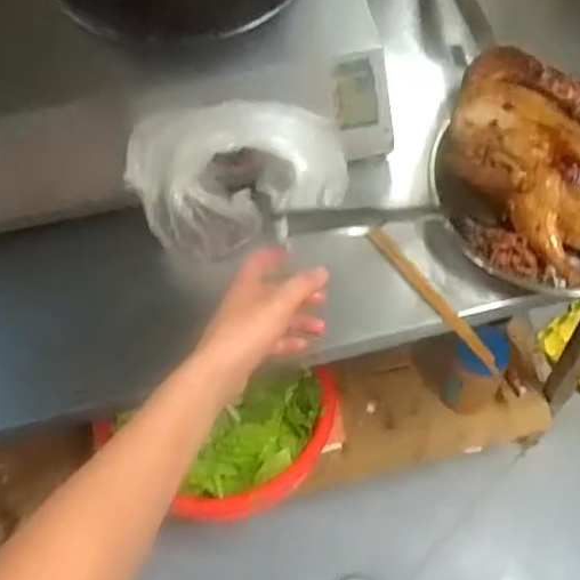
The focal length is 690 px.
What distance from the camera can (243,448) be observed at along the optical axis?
0.954 meters

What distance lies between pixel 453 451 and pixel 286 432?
344mm

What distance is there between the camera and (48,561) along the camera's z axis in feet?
1.155

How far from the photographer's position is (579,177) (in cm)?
67.7

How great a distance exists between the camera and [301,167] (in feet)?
2.239

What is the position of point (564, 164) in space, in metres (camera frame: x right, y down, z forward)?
(0.274, -0.120, 0.666)

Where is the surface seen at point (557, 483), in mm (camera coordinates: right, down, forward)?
(556, 404, 1327)

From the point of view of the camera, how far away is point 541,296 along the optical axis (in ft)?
2.358

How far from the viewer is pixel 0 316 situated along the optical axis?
962 millimetres

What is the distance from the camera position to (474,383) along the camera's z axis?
1.142m

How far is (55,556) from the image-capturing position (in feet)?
1.165

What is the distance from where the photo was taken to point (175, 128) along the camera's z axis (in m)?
0.677

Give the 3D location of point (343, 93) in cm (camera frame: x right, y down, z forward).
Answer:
(6.1, -20.0, 74.1)
